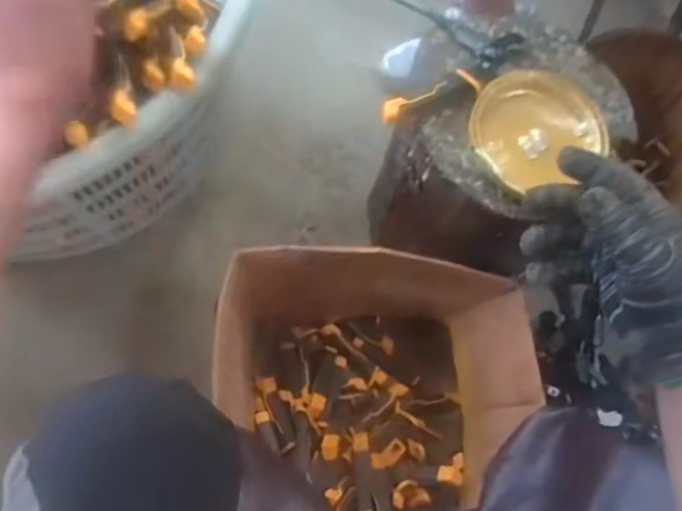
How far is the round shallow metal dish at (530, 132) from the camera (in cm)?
53.9
